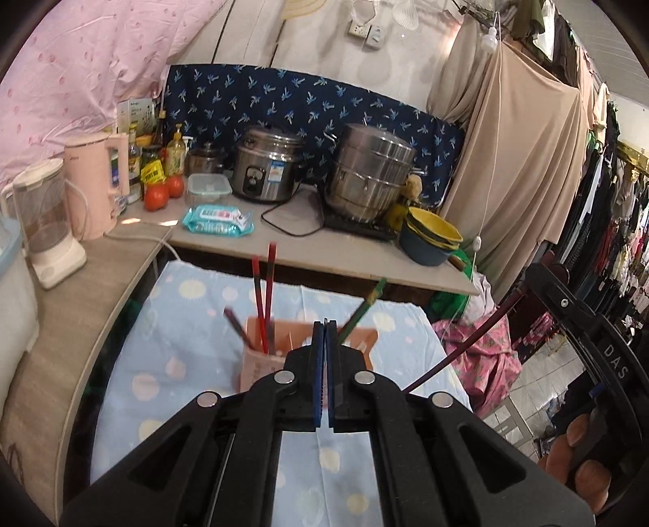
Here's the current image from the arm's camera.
the surface at (194, 334) depth: 15 inches
the surface at (527, 184) range from camera: 37 inches
measured depth of the surface at (449, 140): 40 inches
